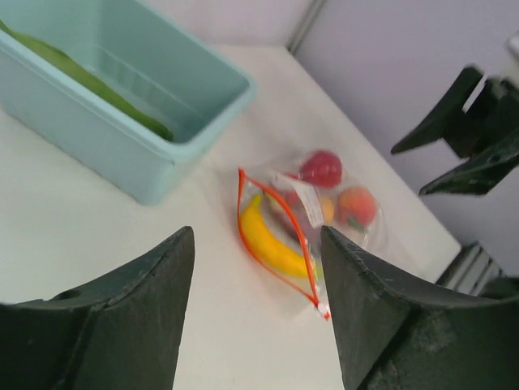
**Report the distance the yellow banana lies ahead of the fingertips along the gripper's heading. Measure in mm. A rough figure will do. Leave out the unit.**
139

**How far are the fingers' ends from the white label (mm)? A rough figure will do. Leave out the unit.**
310

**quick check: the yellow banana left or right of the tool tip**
right

